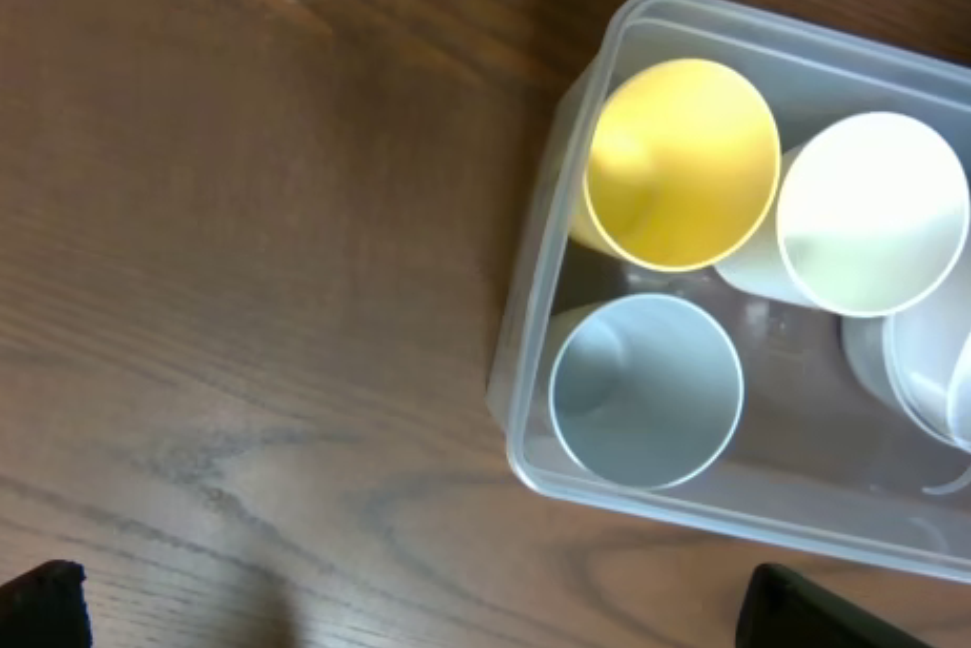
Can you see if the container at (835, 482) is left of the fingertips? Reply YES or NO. NO
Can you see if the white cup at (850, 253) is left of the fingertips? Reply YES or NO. NO
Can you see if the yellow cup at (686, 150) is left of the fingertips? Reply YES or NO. NO
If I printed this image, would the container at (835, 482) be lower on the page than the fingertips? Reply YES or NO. NO.
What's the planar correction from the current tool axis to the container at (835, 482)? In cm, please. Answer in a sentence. The alignment correction needed for the container at (835, 482) in the tool frame is 23.2 centimeters to the right and 14.9 centimeters down.
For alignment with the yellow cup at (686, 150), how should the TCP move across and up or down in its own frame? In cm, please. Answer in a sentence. The alignment correction needed for the yellow cup at (686, 150) in the gripper's frame is 12.2 centimeters to the right and 2.4 centimeters up.
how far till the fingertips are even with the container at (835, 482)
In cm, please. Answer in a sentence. Projected onto the approach axis, the distance from the fingertips to the container at (835, 482) comes to 22.9 centimeters.
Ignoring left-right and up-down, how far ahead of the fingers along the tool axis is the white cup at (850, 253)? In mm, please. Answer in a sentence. To be level with the white cup at (850, 253), the gripper must still advance 197 millimeters.
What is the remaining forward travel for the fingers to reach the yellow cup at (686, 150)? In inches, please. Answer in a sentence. In the pointing direction, the distance still to close between the jaws and the yellow cup at (686, 150) is 9.2 inches.
